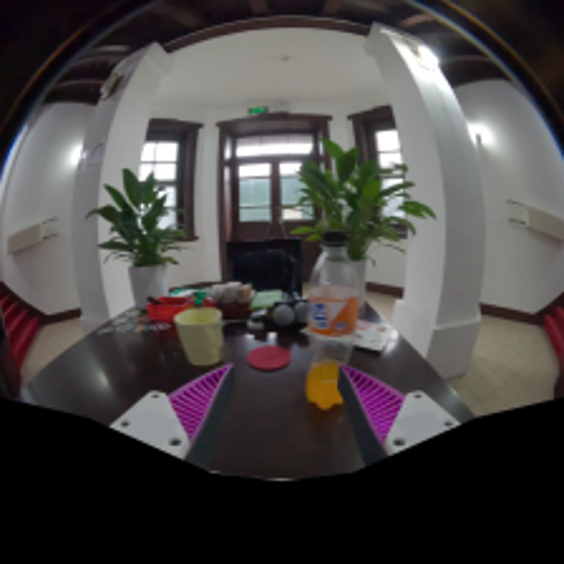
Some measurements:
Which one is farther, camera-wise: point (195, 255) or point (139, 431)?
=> point (195, 255)
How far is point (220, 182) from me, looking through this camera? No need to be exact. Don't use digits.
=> three hundred centimetres
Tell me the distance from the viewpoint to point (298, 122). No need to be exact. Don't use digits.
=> two hundred seventy-seven centimetres
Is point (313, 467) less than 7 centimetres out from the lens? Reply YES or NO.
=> NO
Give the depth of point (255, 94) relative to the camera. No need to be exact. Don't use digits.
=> two hundred thirty-four centimetres
